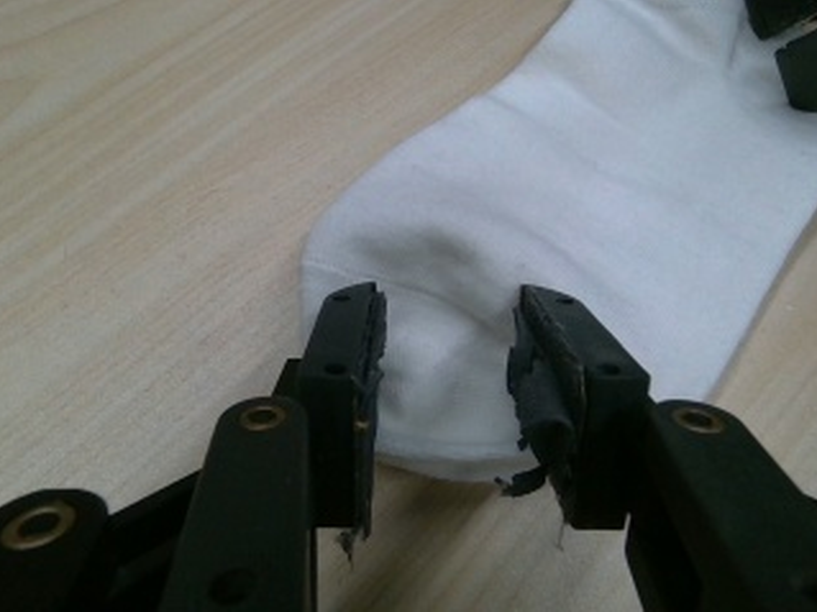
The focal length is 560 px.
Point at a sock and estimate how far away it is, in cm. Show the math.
Position in the image: (628, 162)
Edge pixels: (494, 90), (722, 367)
Span in pixels = √((722 − 494)² + (367 − 90)²) = 359 px
Physical span ≈ 8.4 cm
Distance from the camera = focal length × physical span / span in pixels = 560 × 8.4 / 359 = 13.1 cm
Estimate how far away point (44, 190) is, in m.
0.13
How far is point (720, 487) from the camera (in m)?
0.06
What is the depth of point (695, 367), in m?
0.10
